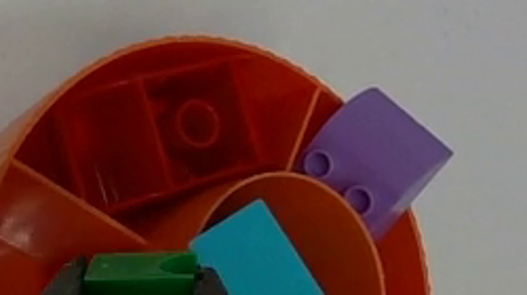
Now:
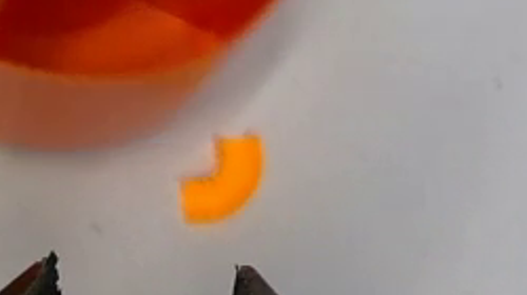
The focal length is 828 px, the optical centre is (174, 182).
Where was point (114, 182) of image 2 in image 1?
out of view
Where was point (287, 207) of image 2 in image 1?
out of view
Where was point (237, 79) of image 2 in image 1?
out of view
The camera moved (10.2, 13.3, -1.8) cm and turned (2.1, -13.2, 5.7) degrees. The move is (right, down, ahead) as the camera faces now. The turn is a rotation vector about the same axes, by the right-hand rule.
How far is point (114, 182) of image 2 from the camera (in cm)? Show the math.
In image 1: out of view, so can't triangulate
Estimated depth ≈ 30.7 cm
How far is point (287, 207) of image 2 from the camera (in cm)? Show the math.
In image 1: out of view, so can't triangulate
Estimated depth ≈ 31.9 cm
